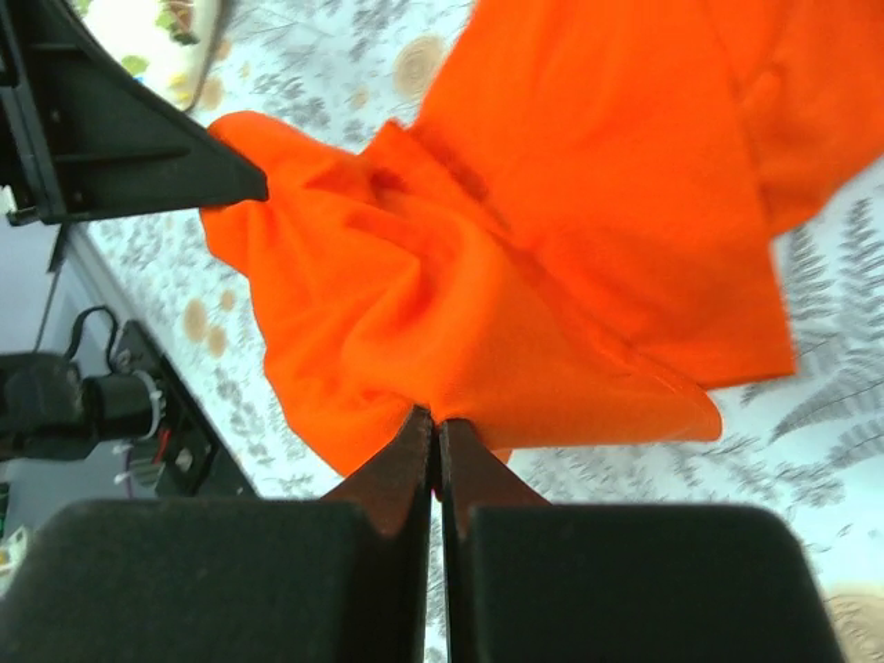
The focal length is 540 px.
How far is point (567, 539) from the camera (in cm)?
3.3
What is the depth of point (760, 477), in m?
0.23
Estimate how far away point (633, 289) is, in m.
0.25
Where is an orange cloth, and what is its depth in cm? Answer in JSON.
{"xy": [535, 263], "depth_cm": 27.3}
